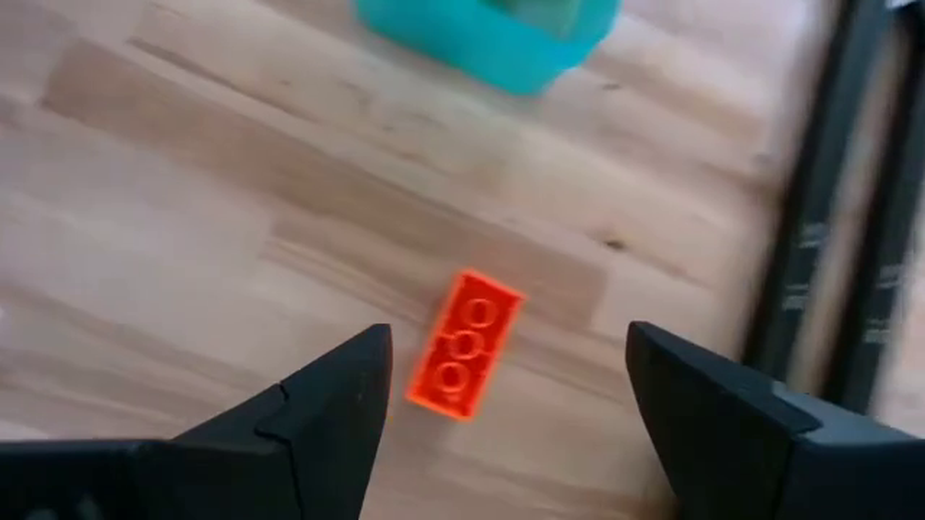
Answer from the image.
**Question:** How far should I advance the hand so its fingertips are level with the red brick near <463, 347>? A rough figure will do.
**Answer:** 95mm.

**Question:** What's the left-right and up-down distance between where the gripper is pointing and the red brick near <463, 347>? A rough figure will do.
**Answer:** 15mm left, 59mm down.

